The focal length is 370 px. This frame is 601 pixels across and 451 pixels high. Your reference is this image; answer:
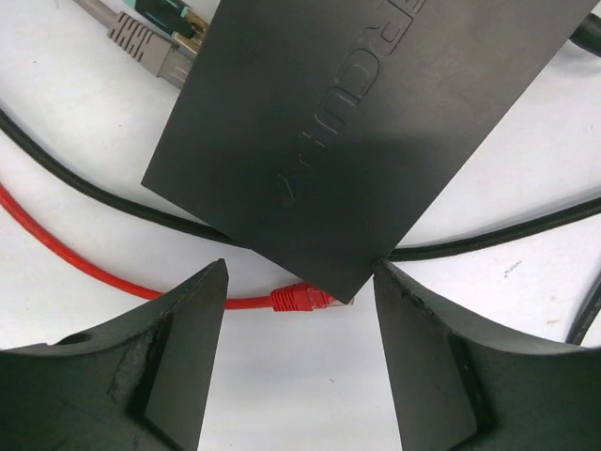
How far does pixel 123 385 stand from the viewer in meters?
0.07

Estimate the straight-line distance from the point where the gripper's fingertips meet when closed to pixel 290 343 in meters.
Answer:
0.08

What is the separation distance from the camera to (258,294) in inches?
7.74

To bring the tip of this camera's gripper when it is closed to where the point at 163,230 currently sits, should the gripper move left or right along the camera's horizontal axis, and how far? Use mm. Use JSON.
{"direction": "left", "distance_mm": 69}

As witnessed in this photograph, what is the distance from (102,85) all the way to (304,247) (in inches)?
4.53

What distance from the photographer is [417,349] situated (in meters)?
0.10

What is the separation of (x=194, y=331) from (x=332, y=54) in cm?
9.6

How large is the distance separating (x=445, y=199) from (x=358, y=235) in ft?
0.16

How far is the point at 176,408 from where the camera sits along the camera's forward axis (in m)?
0.09

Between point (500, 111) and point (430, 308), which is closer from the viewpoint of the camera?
point (430, 308)

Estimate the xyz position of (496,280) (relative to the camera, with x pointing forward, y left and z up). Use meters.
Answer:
(0.176, -0.094, -0.027)

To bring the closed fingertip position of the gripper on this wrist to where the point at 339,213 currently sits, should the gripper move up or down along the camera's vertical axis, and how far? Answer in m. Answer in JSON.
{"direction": "up", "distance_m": 0.022}

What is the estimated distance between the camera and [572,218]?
15.7 cm

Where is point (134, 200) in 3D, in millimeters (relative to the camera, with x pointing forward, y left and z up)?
(183, 84, 12)

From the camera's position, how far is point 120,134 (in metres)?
0.17

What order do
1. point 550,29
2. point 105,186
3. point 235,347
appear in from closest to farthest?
point 550,29
point 105,186
point 235,347

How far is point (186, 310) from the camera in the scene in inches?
3.93

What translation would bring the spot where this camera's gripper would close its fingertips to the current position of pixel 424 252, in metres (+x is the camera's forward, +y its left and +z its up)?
(0.022, -0.060, 0.005)

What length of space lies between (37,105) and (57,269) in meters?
0.09

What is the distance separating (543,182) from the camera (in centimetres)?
15.6

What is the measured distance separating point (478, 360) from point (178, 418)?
0.07 m

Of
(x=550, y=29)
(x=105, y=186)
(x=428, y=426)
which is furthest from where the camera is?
(x=105, y=186)

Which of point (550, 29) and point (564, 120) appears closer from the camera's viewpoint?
point (550, 29)

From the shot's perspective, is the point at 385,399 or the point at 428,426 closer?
the point at 428,426

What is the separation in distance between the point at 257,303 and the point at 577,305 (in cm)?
16.0

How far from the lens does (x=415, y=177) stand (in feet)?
0.44

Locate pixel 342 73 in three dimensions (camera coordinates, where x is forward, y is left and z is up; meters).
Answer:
(0.120, -0.013, 0.049)
